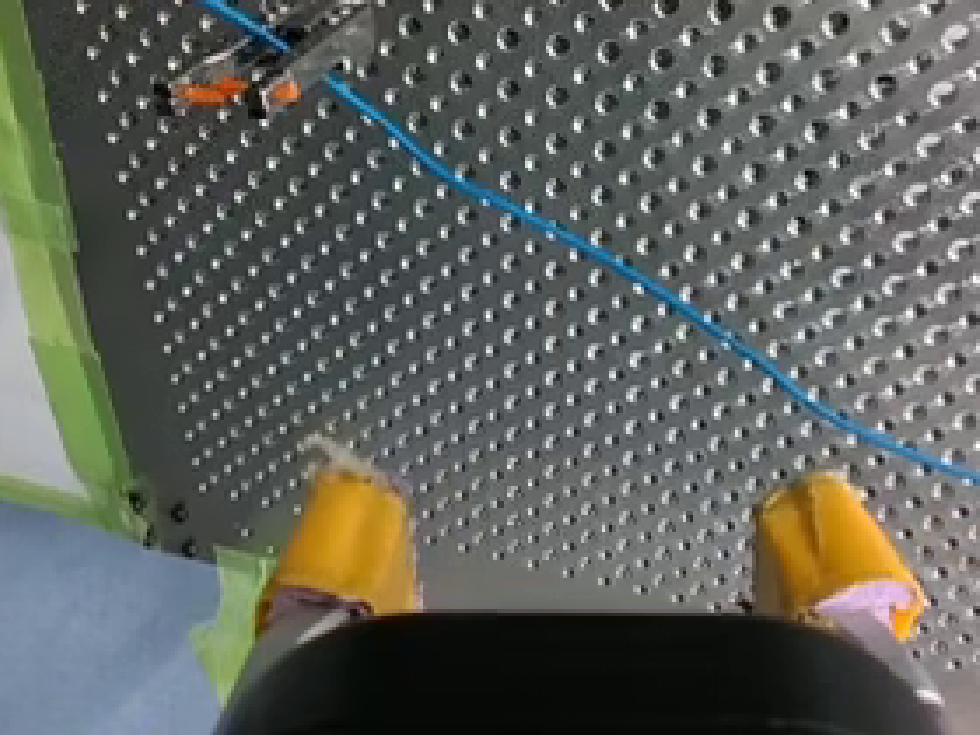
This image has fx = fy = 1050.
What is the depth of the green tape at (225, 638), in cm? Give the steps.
Actual span ≈ 7.2 cm
Edge pixels: (210, 675), (248, 555)
Apparent span = sqrt((248 - 210)^2 + (675 - 555)^2) = 126 px
Depth = focal length * actual span / apparent span = 1050 * 7.2 / 126 = 60.0 cm
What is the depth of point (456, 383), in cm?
51.4
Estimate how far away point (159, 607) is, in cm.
80.5
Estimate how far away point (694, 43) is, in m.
0.385
